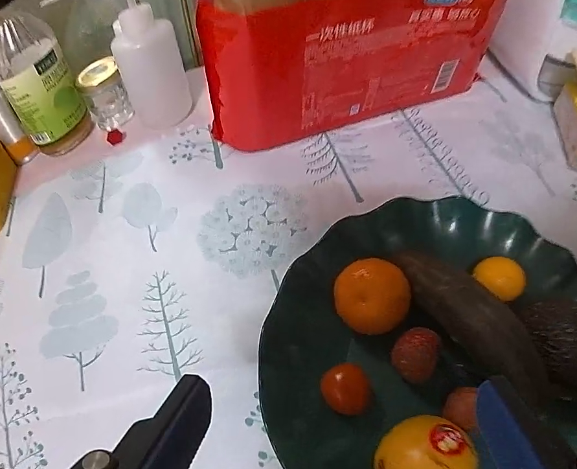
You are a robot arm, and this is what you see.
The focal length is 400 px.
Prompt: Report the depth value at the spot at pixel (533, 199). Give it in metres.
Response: 0.30

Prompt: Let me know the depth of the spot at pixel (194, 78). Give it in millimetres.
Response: 440

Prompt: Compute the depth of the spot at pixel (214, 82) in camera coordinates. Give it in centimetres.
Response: 29

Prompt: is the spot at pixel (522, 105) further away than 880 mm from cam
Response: No

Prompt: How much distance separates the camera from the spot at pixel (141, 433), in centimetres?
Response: 8

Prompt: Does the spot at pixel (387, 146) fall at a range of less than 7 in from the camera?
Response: No

